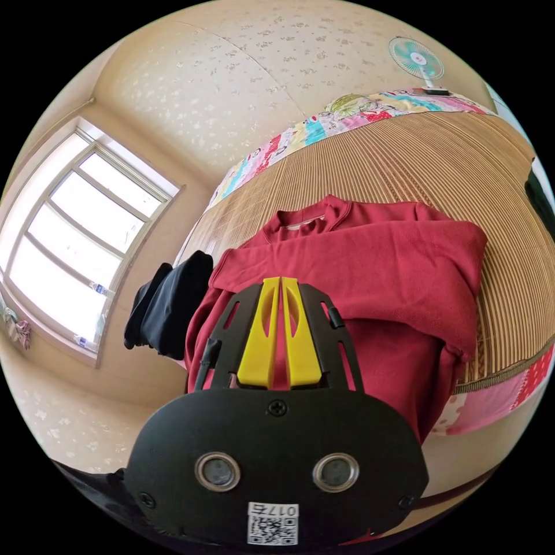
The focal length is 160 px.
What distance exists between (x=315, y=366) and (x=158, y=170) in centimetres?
252.1

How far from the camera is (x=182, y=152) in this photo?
146.4 centimetres

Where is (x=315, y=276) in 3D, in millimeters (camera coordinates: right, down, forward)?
(60, -10, 253)

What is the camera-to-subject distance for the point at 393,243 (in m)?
0.187

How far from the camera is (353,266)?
0.217m

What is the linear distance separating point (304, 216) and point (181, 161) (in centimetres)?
236.0

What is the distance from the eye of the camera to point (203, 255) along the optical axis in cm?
54.9

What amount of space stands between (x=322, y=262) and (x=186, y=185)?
2.326 metres

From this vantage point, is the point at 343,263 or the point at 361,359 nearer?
the point at 361,359

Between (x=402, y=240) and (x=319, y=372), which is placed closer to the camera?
(x=319, y=372)

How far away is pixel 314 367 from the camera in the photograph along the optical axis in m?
0.063

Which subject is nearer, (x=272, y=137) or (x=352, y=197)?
(x=352, y=197)

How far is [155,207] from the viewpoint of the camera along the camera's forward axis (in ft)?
5.304

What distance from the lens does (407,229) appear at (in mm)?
176

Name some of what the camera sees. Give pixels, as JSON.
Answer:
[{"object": "striped mat", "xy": [439, 162]}, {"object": "fan", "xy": [416, 58]}, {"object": "red long sleeve", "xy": [370, 272]}]

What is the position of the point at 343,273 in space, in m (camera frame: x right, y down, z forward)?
(0.096, -0.013, 0.223)

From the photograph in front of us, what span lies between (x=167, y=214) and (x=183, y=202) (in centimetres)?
27.7

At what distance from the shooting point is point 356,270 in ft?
0.693
